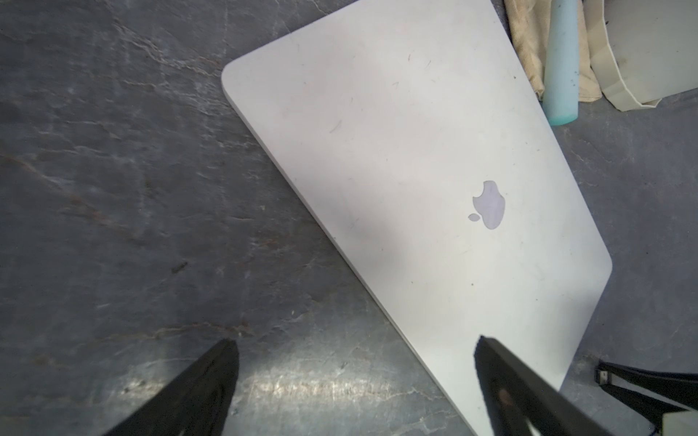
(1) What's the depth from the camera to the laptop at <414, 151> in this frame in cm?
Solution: 16 centimeters
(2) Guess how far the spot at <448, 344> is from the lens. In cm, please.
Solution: 16 centimeters
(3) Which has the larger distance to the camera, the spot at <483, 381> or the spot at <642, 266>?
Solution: the spot at <642, 266>
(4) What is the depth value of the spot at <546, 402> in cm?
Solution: 6 centimeters
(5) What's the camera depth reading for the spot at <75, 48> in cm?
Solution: 10 centimeters
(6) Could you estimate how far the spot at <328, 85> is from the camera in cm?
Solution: 13 centimeters
